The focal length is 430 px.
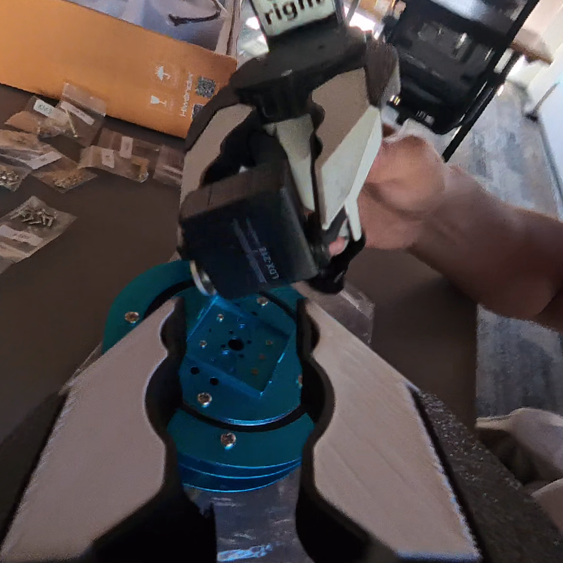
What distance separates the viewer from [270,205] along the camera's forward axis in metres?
0.143

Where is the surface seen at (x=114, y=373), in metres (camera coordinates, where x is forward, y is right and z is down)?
(0.093, -0.039, 0.022)

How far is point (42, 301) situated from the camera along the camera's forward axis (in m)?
0.261

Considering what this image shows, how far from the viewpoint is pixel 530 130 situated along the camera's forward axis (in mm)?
4573

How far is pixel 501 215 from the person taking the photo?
0.385 meters

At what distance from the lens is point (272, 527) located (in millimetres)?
215

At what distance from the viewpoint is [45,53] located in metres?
0.402

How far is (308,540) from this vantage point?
7.2cm

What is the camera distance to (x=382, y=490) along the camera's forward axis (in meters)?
0.069

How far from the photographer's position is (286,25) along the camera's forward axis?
0.849ft
